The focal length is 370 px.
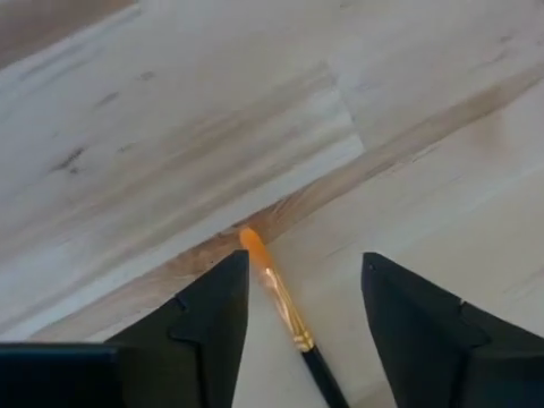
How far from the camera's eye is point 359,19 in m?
0.142

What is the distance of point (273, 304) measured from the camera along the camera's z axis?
0.153 m

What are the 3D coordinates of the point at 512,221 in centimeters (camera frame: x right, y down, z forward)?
(10.9, 0.8, 16.5)

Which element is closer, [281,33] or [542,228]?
[281,33]

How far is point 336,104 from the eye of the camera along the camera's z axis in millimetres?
146

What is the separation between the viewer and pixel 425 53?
148mm

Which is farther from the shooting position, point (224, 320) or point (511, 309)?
point (511, 309)

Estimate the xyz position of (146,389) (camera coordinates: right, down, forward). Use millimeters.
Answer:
(-13, 19, 37)

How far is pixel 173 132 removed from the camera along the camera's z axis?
0.138 m

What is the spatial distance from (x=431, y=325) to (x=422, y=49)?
123mm

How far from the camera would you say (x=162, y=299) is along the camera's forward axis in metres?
0.146

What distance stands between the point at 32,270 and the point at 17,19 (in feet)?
0.292

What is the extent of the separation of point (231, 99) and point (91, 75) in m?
0.051

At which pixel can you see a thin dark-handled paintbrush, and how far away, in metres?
[292,323], 0.152 metres

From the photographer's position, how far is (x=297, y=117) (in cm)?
14.4

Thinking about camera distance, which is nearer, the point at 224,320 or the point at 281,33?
the point at 224,320

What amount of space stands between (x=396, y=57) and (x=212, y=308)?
12.6 cm

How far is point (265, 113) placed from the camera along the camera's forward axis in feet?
0.465
